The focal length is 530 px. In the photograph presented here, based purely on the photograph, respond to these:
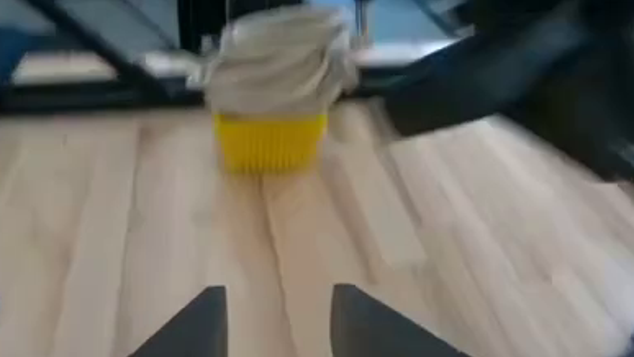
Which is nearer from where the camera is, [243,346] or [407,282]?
[243,346]

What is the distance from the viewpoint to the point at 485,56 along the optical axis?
0.21 m

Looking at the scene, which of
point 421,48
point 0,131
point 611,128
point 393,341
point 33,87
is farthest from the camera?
point 421,48

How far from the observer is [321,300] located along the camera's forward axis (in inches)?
17.43

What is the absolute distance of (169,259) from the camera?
18.25 inches

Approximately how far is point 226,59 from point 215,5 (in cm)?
65.1

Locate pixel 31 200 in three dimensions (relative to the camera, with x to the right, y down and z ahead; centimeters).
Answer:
(-29.5, 2.2, 51.5)

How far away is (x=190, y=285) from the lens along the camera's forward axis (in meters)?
0.44

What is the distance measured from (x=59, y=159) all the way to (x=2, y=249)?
0.15 meters

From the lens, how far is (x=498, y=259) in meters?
0.50

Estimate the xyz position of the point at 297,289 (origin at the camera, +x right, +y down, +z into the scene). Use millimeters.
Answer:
(-18, 94, 450)

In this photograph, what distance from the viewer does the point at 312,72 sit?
0.54m

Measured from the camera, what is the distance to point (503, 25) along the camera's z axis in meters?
0.24

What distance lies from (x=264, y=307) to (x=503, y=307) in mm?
195

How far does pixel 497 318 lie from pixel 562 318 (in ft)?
0.17

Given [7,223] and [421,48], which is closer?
[7,223]

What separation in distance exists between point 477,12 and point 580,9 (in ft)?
0.13

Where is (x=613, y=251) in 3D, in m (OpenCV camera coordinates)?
(0.266, 0.068, 0.526)

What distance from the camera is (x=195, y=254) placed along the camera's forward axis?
47.3cm

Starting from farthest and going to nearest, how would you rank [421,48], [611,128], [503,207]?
[421,48], [503,207], [611,128]

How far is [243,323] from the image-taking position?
414 millimetres

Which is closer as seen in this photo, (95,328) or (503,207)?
(95,328)

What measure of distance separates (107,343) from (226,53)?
12.01 inches
